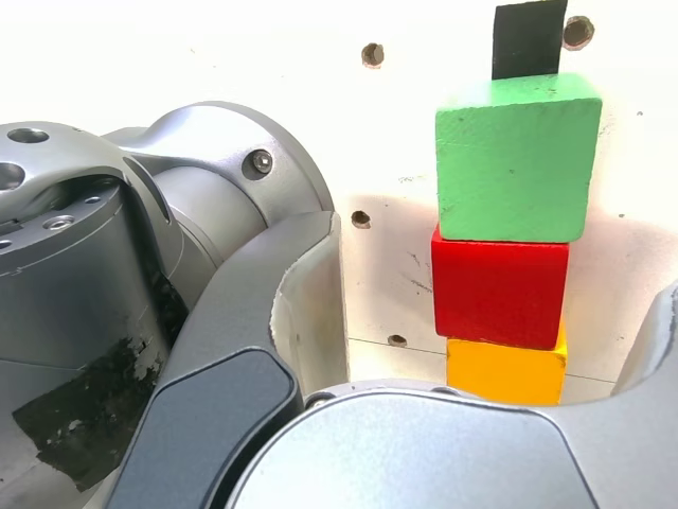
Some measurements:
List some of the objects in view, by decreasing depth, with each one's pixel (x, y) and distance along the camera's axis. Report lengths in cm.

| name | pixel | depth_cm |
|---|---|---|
| yellow block | [493, 372] | 15.1 |
| red block | [504, 293] | 13.2 |
| green block | [515, 157] | 11.2 |

